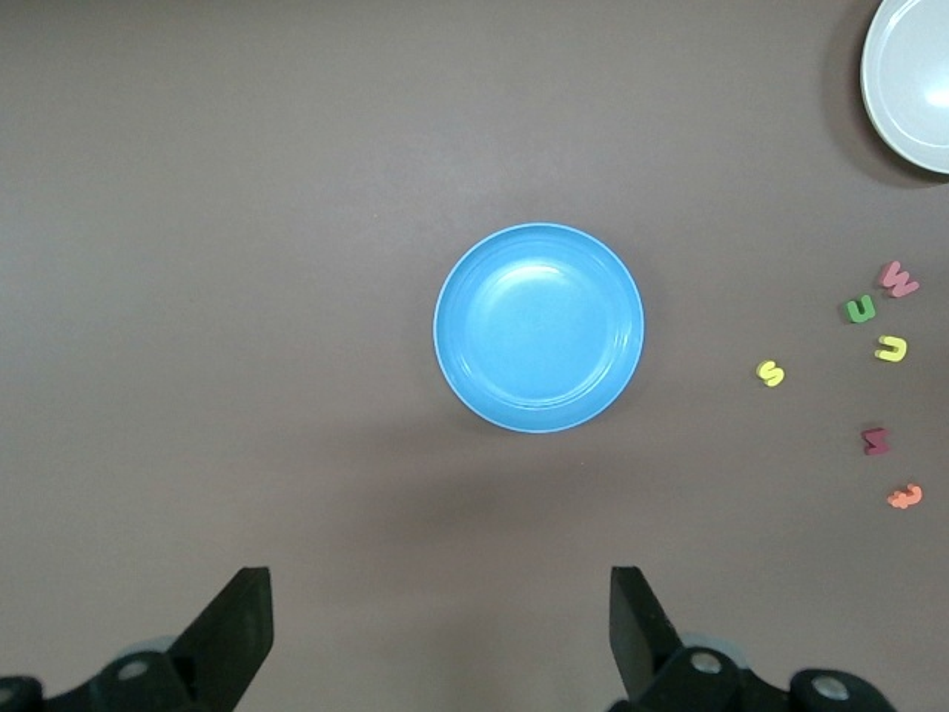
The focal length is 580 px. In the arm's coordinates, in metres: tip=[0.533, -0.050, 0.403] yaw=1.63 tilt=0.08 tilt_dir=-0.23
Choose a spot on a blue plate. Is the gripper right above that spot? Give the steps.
Blue plate: at (539, 312)
Spot straight below the gripper: (478, 356)
Error right in the picture ≈ 0.060 m
Error up in the picture ≈ 0.042 m
Picture right, in the arm's axes = (cos(yaw), sin(yaw)) = (cos(1.63), sin(1.63)) = (-0.059, 0.998)
Picture up, in the arm's axes = (-sin(yaw), cos(yaw)) = (-0.998, -0.059)
Move = error right × picture right + error up × picture up = 0.060 × (-0.059, 0.998) + 0.042 × (-0.998, -0.059) = (-0.045, 0.057) m
New position = tip + move = (0.533, -0.050) + (-0.045, 0.057) = (0.488, 0.007) m
Length of the move = √((-0.045)² + 0.057²) = 0.073 m
Lined up (within 0.02 m)? 0.073 ≥ 0.02, so no
